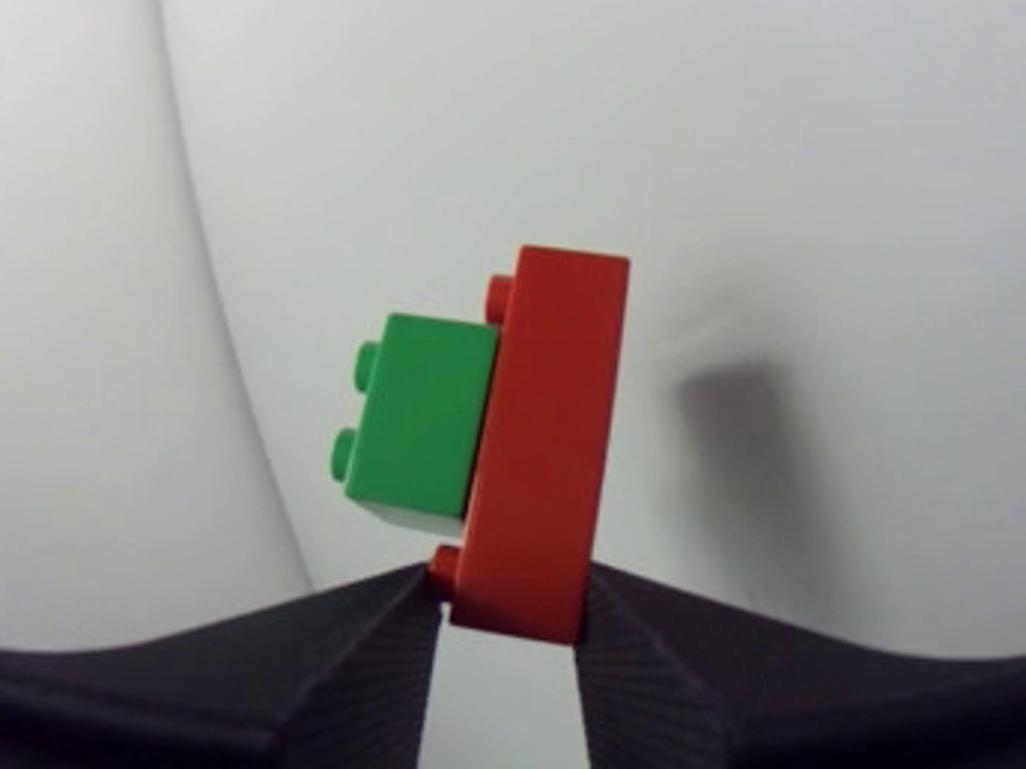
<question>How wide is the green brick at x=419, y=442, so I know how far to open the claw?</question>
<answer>0.021 m.</answer>
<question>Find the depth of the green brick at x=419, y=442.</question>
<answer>0.113 m.</answer>
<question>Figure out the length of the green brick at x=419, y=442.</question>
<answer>0.033 m.</answer>
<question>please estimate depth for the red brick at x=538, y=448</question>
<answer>0.111 m.</answer>
